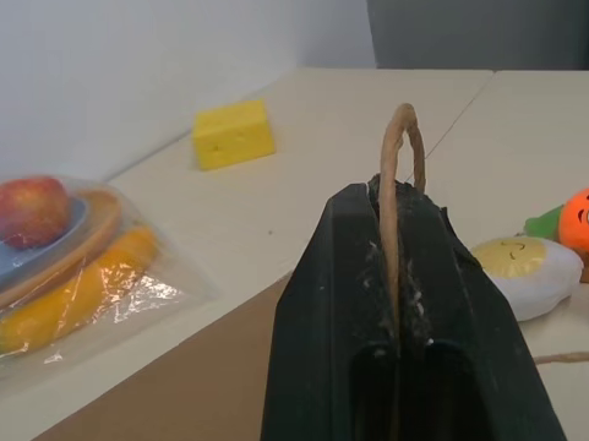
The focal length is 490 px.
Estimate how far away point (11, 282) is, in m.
0.385
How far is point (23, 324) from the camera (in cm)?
36.9
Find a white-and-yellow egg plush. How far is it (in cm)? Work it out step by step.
Position in the image: (535, 272)
Edge pixels: (514, 238), (558, 302)
Apparent size = √((558 - 514)² + (302 - 238)²) = 78 px
Actual size ≈ 4.7 cm
Depth = focal length · actual size / apparent size = 490 · 4.7 / 78 = 29.5 cm
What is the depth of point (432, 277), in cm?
6.4
